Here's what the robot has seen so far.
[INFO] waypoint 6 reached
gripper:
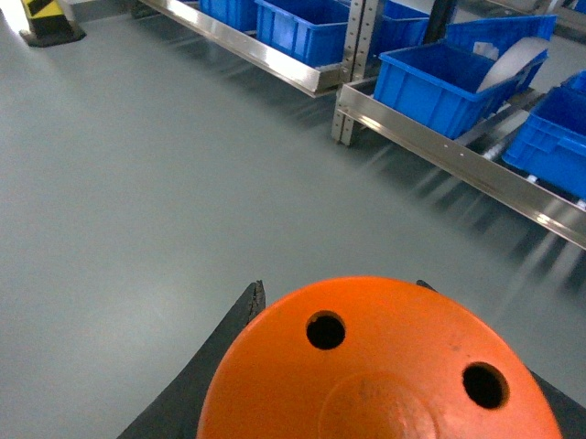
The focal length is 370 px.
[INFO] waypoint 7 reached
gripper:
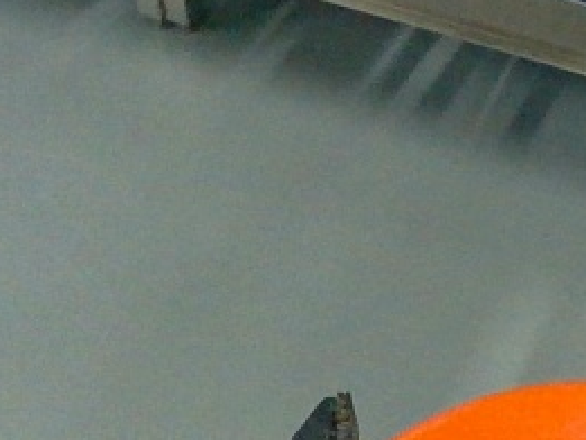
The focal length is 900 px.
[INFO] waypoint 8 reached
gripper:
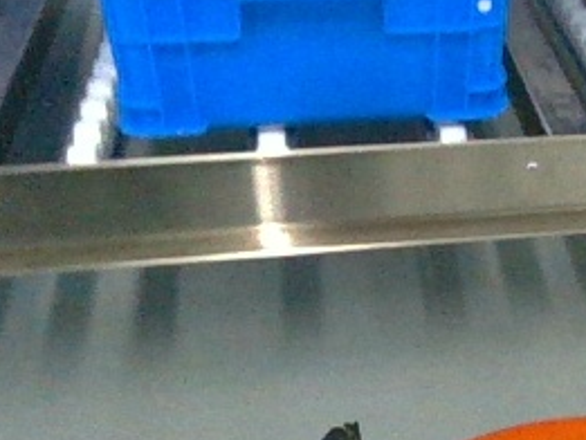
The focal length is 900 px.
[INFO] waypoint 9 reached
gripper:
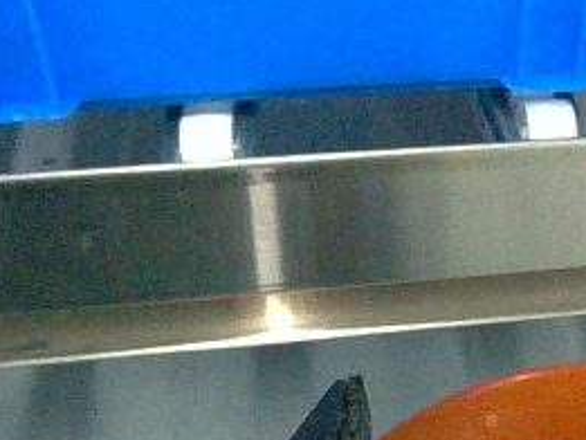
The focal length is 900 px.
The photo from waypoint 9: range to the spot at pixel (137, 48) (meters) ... 0.36
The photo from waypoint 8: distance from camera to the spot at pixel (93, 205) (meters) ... 0.67
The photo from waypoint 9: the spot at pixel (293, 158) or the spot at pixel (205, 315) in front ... spot at pixel (293, 158)
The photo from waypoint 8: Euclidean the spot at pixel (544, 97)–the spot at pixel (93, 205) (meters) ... 0.35
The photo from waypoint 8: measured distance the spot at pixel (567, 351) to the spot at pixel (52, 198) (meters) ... 0.56
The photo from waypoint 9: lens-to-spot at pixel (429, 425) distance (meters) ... 0.08
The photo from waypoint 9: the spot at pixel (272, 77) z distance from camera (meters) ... 0.38
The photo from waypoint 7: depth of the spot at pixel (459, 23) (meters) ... 1.26
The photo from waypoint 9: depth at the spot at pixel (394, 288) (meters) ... 0.37
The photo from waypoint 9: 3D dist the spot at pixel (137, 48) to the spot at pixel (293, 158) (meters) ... 0.09
